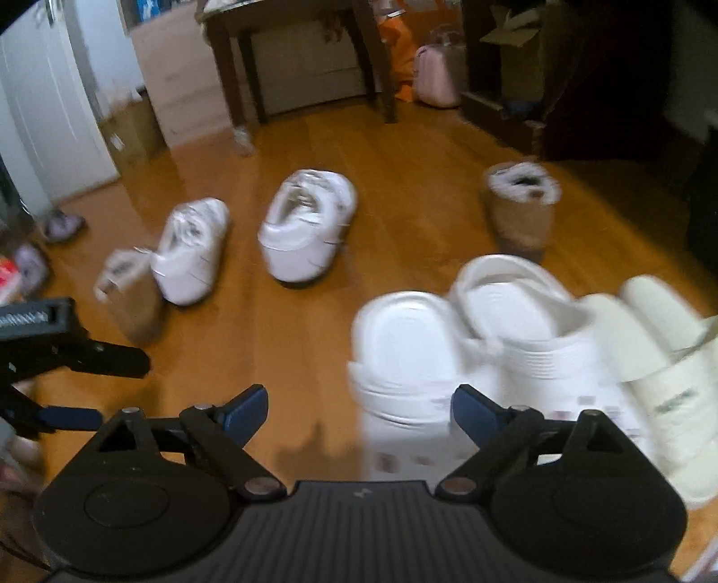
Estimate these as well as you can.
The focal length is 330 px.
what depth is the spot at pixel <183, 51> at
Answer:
I'd estimate 0.885 meters.
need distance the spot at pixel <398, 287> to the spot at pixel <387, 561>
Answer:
Estimated: 0.379 meters.
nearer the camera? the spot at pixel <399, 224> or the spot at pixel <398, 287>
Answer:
The spot at pixel <398, 287> is closer.
